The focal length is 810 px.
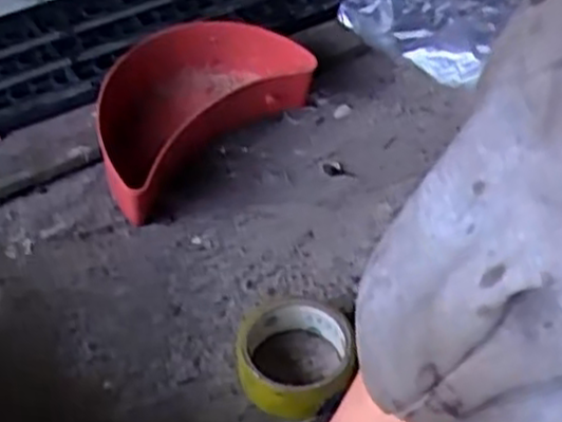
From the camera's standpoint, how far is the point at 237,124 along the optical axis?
0.846 metres

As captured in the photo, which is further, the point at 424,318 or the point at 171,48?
the point at 171,48

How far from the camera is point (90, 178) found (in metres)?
0.825

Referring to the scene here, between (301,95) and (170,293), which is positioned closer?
(170,293)

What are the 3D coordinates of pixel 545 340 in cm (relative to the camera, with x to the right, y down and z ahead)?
(11.3, 5.5, 35.3)

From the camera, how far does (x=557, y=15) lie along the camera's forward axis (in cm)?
32.1

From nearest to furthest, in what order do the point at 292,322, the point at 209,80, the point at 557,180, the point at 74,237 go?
the point at 557,180
the point at 292,322
the point at 74,237
the point at 209,80

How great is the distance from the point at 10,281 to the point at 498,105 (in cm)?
54.0

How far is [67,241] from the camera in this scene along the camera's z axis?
0.783m

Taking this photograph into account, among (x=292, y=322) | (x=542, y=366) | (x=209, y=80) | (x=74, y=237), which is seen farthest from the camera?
(x=209, y=80)

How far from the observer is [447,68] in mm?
844

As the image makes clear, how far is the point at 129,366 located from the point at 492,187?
0.435 m

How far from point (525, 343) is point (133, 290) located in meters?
0.464

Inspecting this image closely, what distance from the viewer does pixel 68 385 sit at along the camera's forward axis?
675 mm

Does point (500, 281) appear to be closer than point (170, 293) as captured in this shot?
Yes

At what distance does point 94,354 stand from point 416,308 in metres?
0.404

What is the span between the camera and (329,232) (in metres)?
0.800

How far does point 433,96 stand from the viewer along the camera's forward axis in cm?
90.8

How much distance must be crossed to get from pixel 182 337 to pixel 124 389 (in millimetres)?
69

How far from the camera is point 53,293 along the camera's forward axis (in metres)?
0.740

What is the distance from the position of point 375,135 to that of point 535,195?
1.863 feet

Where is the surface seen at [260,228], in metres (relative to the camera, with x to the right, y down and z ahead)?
(-0.021, 0.018, 0.805)

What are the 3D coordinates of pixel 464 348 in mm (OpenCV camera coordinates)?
(80, 60, 358)
